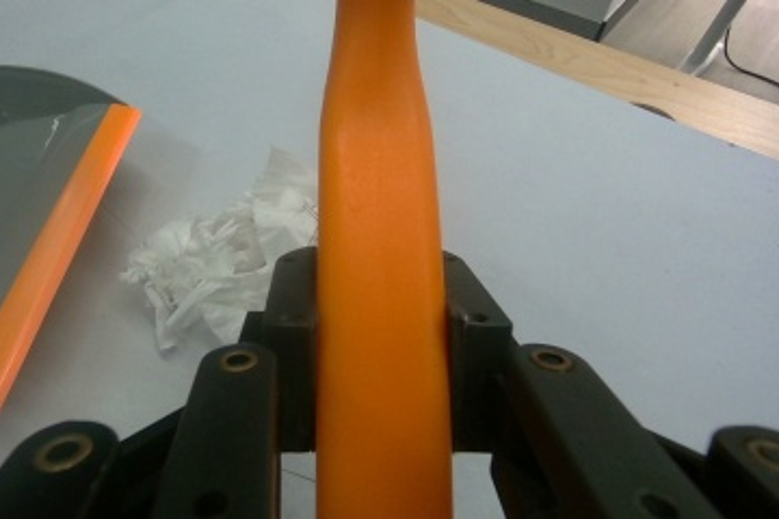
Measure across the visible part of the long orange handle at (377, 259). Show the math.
True span ~ 2.2 cm
Opposite edges: (318, 261), (439, 258)
Span in the image = sqrt((439 - 318)**2 + (261 - 258)**2) = 121 px
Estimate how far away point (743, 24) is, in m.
1.469
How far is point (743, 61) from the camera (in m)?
1.363
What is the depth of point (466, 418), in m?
0.078
